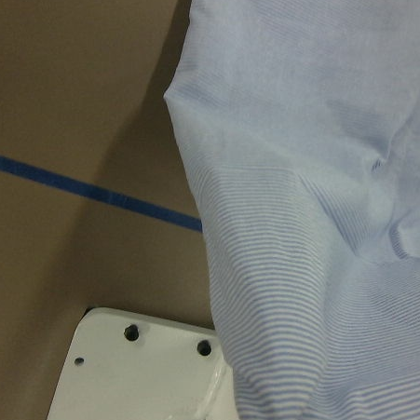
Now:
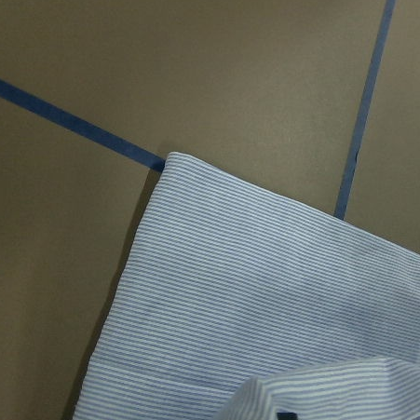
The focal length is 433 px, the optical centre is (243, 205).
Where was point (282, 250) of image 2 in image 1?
out of view
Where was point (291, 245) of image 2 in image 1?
out of view
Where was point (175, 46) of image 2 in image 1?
out of view
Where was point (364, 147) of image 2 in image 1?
out of view
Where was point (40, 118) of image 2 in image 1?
out of view
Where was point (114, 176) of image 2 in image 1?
out of view
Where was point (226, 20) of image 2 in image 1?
out of view
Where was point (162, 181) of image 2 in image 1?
out of view
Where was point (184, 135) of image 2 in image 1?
out of view
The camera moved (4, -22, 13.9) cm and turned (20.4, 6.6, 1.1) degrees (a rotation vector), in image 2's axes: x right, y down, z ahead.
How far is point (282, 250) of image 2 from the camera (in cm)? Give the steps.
Match in image 1: out of view, so can't triangulate
Depth by eye ~ 30.6 cm
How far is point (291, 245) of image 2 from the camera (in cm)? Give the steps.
Match in image 1: out of view, so can't triangulate
Depth by eye ~ 31.0 cm
